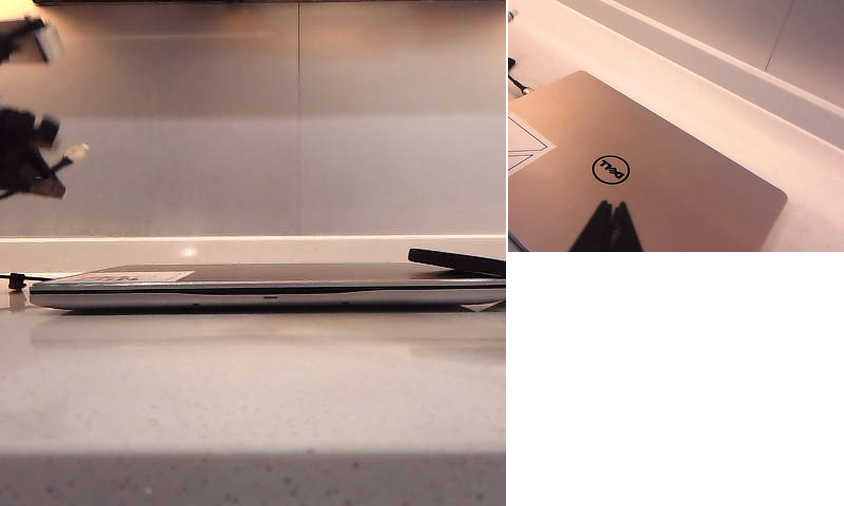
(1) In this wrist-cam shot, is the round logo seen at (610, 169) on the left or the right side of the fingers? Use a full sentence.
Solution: Measured against the claw, the round logo seen at (610, 169) lies left.
